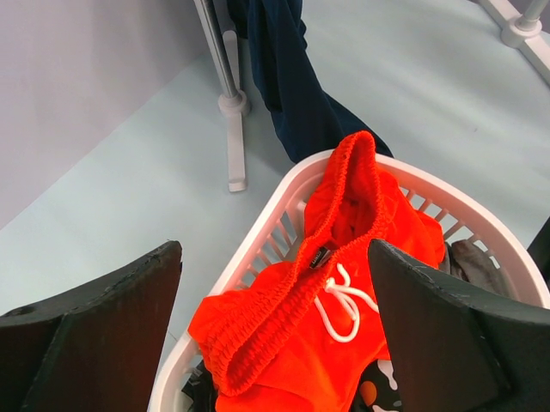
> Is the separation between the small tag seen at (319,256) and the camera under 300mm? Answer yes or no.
No
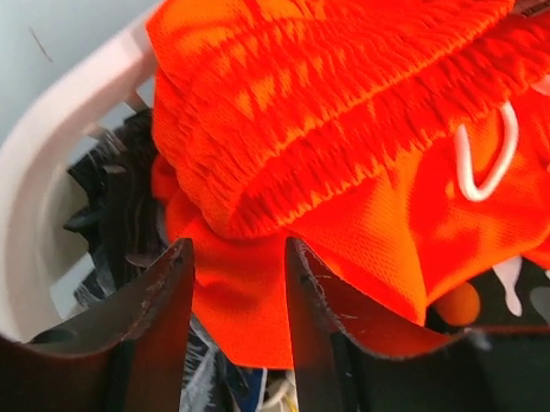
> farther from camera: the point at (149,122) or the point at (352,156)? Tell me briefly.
The point at (149,122) is further away.
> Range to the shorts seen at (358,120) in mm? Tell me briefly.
Looks like 160mm.
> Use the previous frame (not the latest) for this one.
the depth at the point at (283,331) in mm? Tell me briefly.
321mm.
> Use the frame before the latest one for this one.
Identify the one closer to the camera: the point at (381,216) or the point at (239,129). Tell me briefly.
the point at (381,216)
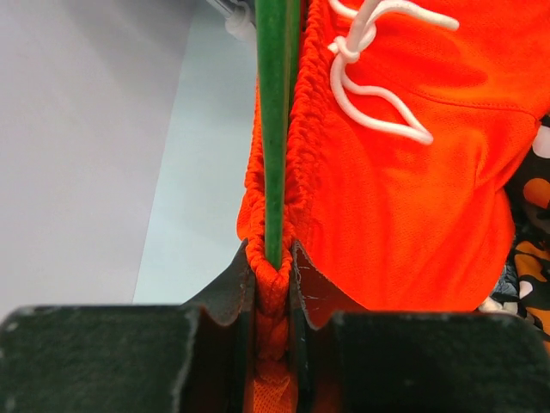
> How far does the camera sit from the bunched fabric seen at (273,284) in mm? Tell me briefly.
Somewhere near 100mm.
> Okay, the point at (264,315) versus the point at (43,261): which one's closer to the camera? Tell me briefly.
The closer one is the point at (264,315).
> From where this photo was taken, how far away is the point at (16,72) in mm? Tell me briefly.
Estimated at 476mm.
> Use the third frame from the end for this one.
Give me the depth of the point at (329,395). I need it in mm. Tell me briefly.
It's about 317mm away.
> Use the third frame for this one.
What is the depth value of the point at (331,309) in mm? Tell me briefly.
The camera is 77mm from the point at (331,309).
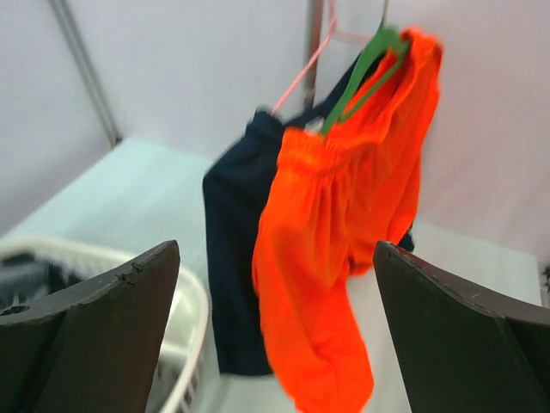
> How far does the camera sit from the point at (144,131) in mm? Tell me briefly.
I'd say 970mm.
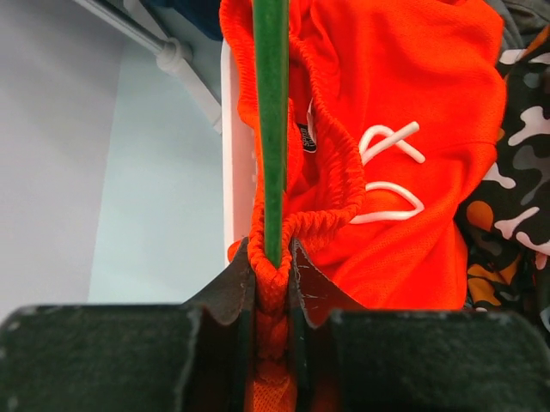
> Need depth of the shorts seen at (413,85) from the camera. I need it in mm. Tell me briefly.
It's roughly 244mm from the lens.
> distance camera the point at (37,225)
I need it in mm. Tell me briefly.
Depth: 548mm.
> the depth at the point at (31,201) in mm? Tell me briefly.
537mm from the camera.
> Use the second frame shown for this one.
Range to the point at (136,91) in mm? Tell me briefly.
187mm, roughly.
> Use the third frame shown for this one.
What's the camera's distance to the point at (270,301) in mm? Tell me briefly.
101mm or so.
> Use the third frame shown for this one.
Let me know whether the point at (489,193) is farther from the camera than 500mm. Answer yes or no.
No
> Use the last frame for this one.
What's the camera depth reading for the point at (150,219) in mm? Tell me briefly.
The camera is 569mm from the point at (150,219).
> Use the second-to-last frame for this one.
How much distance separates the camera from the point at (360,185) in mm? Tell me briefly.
That's 424mm.
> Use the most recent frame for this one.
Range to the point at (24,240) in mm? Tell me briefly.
534mm, roughly.
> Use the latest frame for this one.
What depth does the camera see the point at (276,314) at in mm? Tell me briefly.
Its depth is about 103mm.
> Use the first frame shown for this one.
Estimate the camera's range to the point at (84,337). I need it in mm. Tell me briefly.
Estimated at 76mm.
